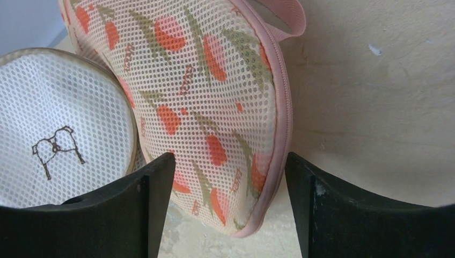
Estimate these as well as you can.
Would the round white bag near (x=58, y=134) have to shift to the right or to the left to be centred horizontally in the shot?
right

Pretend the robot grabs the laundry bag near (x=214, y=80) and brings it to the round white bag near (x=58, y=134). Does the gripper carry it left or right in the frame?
left

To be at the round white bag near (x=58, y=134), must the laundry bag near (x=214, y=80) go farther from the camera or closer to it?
farther

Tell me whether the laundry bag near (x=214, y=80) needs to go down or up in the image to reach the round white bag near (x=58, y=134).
down

